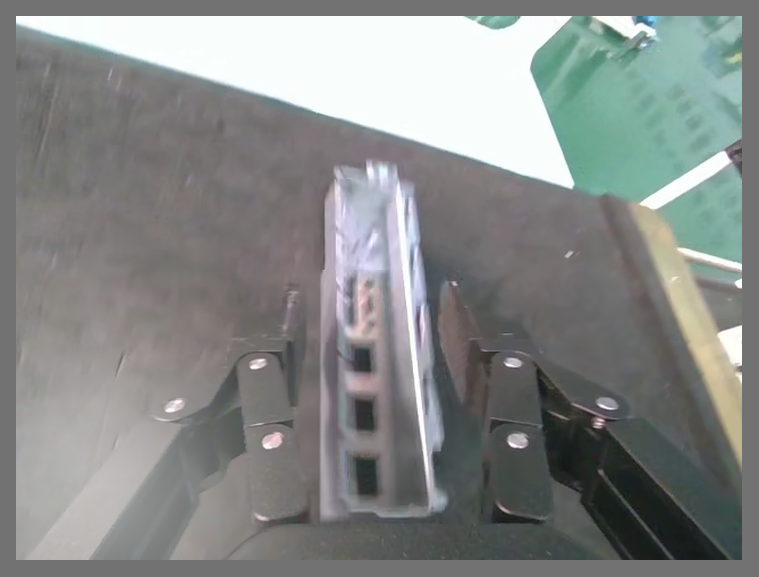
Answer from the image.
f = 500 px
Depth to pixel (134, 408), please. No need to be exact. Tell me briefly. Around 0.14m.
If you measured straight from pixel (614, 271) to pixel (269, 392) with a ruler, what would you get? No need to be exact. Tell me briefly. Around 0.26m, point to point.
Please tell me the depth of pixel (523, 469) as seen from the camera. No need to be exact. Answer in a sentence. That's 0.09m.
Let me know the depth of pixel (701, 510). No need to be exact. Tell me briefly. Depth: 0.08m.
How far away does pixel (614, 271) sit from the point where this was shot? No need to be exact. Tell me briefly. Estimated at 0.31m.
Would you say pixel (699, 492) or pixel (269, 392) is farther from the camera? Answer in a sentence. Pixel (269, 392), it's more distant.
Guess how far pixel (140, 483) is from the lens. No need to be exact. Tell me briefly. Approximately 0.08m.
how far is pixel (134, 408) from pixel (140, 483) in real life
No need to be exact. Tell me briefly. About 0.07m, straight-line.
